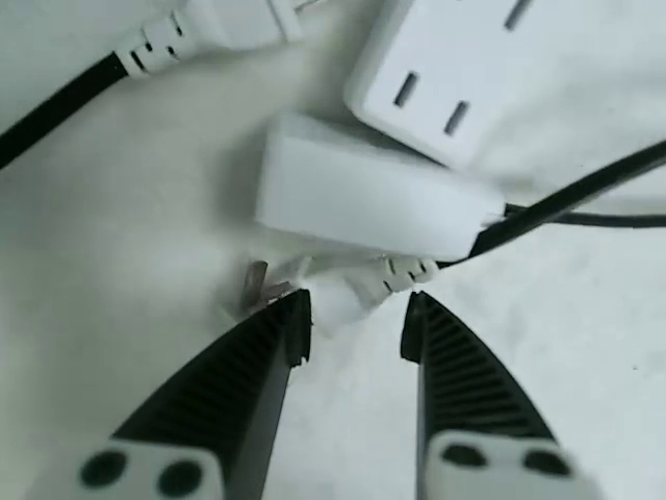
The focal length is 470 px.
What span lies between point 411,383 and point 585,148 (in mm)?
91

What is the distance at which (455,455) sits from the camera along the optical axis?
0.245ft

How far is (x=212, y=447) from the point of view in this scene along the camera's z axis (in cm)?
8.0

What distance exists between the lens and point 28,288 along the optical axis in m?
0.15

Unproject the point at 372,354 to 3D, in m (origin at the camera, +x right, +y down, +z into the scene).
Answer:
(0.015, 0.037, 0.157)

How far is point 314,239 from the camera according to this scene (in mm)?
138

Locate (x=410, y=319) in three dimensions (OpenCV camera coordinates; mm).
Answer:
(21, 19, 119)

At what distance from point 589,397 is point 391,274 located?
87mm

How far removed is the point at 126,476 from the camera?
7.0 cm

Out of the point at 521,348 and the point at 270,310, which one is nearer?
the point at 270,310

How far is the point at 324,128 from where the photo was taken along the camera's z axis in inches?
4.54

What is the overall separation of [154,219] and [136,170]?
15mm

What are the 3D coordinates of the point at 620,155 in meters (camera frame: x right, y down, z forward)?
(0.076, -0.023, 0.123)

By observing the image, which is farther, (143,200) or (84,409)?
(84,409)

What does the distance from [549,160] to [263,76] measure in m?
0.08

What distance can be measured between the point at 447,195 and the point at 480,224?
13 mm

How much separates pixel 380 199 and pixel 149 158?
0.06 meters

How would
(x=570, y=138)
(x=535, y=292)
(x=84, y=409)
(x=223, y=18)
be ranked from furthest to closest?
(x=84, y=409)
(x=535, y=292)
(x=570, y=138)
(x=223, y=18)

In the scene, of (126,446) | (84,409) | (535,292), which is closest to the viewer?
(126,446)

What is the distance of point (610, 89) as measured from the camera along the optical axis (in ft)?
0.38

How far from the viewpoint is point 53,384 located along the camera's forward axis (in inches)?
6.74

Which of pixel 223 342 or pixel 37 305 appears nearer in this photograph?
pixel 223 342

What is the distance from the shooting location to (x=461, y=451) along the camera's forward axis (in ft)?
0.25
